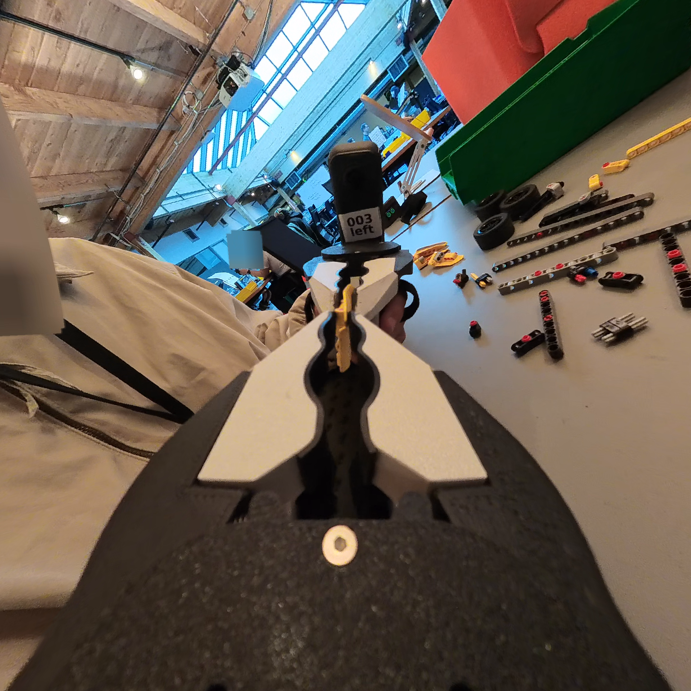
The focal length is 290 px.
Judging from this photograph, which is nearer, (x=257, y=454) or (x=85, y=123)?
(x=257, y=454)

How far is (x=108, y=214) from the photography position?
15.735 ft

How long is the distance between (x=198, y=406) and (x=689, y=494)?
14.03 inches

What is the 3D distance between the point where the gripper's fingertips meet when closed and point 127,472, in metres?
0.232

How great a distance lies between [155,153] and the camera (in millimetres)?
4486

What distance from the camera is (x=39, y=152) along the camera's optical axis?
10.638 ft

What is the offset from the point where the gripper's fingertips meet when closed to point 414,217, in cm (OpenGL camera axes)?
(18.0, 31.4, -59.6)

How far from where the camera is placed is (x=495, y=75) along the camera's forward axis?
57.7 centimetres

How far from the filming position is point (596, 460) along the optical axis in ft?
0.470

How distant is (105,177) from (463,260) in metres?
5.807

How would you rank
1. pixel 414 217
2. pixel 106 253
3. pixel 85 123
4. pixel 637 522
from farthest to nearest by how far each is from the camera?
pixel 85 123, pixel 414 217, pixel 106 253, pixel 637 522

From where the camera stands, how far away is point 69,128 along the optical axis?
3.291 metres

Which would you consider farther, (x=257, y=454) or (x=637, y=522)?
(x=637, y=522)

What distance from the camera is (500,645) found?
40 mm

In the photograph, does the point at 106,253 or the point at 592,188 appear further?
the point at 106,253

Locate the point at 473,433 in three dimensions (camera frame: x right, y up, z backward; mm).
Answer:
(33, -22, -74)

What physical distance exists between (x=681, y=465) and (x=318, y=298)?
19.1 centimetres

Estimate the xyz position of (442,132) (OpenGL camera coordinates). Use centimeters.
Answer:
(97.7, 214.7, -291.9)

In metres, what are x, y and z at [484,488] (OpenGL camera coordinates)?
(0.030, -0.031, -0.062)

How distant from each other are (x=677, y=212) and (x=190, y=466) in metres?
0.346

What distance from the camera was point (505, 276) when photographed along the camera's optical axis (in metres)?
0.305

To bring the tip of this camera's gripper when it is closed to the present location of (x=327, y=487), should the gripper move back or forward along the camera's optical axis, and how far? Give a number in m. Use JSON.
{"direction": "forward", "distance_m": 0.072}

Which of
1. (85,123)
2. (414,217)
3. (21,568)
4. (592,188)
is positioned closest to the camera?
(21,568)

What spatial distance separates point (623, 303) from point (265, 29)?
5.466 m

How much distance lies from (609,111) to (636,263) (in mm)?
333

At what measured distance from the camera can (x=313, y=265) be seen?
0.244m

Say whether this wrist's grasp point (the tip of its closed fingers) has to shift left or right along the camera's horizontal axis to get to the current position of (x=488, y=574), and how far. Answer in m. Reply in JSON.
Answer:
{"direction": "right", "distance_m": 0.024}
